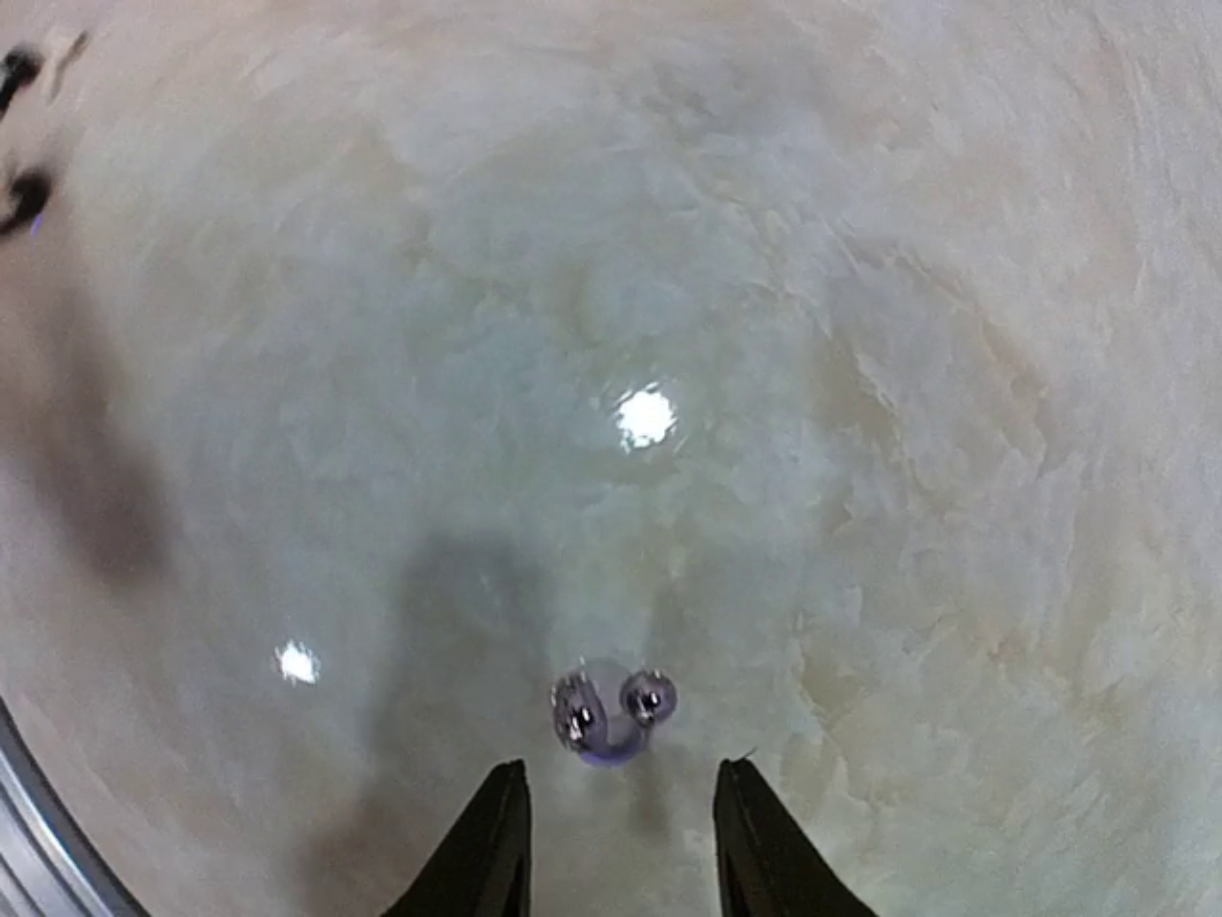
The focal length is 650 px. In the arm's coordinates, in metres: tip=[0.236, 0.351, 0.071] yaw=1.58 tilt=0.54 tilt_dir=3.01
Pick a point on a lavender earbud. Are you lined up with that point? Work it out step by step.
Lavender earbud: pixel (608, 711)
Where the gripper would land: (600, 693)
Error right in the image ~ 0.002 m
Error up in the image ~ -0.005 m
Image right, in the arm's axes = (cos(yaw), sin(yaw)) = (cos(1.58), sin(1.58)) = (-0.009, 1.000)
Image up, in the arm's axes = (-sin(yaw), cos(yaw)) = (-1.000, -0.009)
Move = error right * image right + error up * image up = 0.002 * (-0.009, 1.000) + (-0.005) * (-1.000, -0.009) = (0.005, 0.002) m
Goal = tip + move = (0.236, 0.351) + (0.005, 0.002) = (0.241, 0.353) m
Length of the move = sqrt(0.005**2 + 0.002**2) = 0.005 m
Lined up (within 0.02 m)? 0.005 < 0.02, so yes
